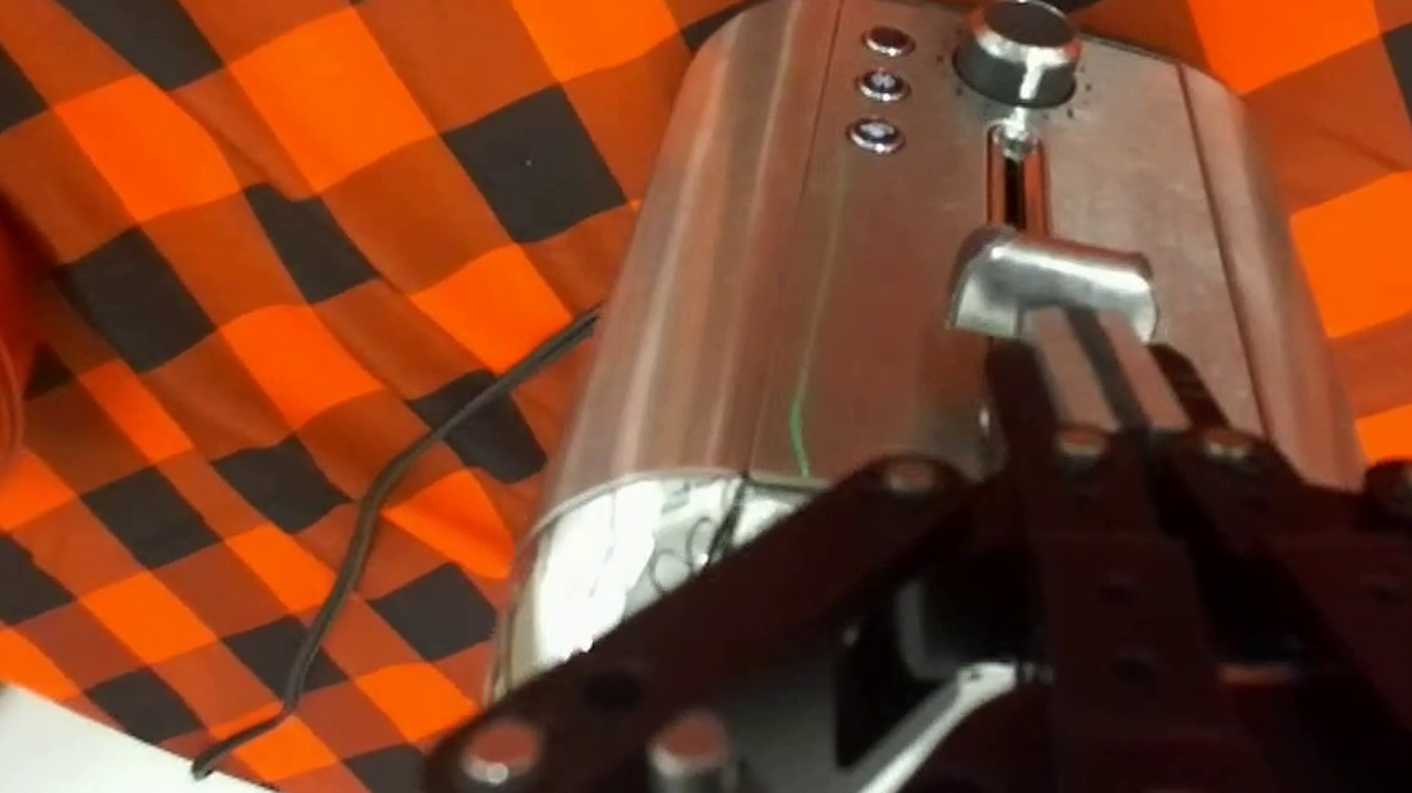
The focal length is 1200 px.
- est. distance the lever near (1052, 273) to the round knob near (1021, 51) (inches): 3
- object width the round knob near (1021, 51) (inches): 1
- farther object (the lever near (1052, 273) | the round knob near (1021, 51)): round knob
